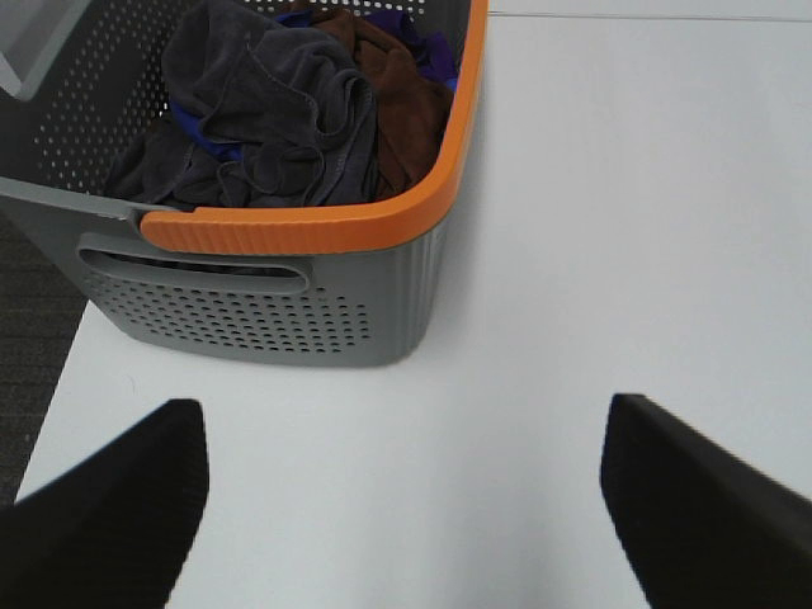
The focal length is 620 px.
Prompt: lateral/vertical alignment correction for the brown cloth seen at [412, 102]
Response: 13 millimetres right, 28 millimetres up

